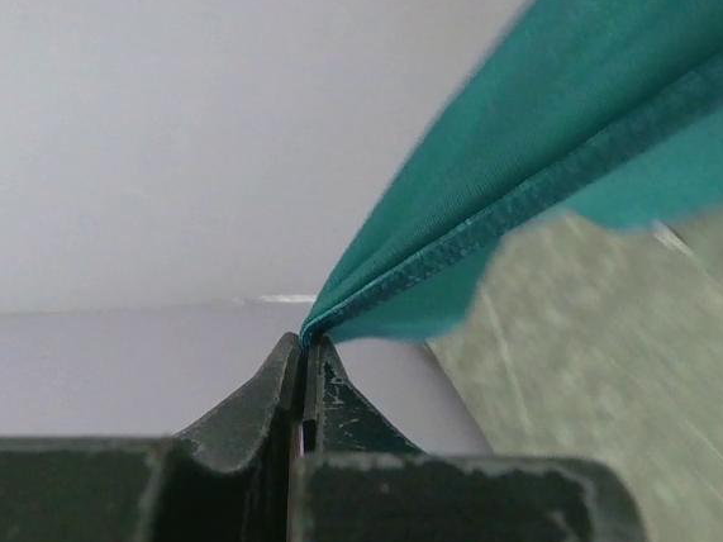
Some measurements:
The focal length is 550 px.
In the actual world, the point at (343, 386) is how far from the point at (574, 331)?
A. 27.5 cm B. 10.6 cm C. 17.1 cm D. 44.3 cm
Answer: D. 44.3 cm
What's the camera depth reading for the point at (104, 161)?
A. 90.9 cm B. 42.3 cm
Answer: B. 42.3 cm
Is the point at (574, 331) nearer than 20 cm to the camera or not?
A. Yes B. No
Answer: B. No
Tell me the distance from the camera to the point at (106, 191).
A. 44.3 cm B. 66.4 cm C. 99.5 cm
Answer: A. 44.3 cm
Estimate how far from the lens the point at (495, 372) is.
A. 57.4 cm B. 17.8 cm C. 31.9 cm D. 103.3 cm
Answer: A. 57.4 cm
For this image, determine the depth of the point at (114, 251).
A. 79.4 cm B. 49.2 cm
Answer: B. 49.2 cm
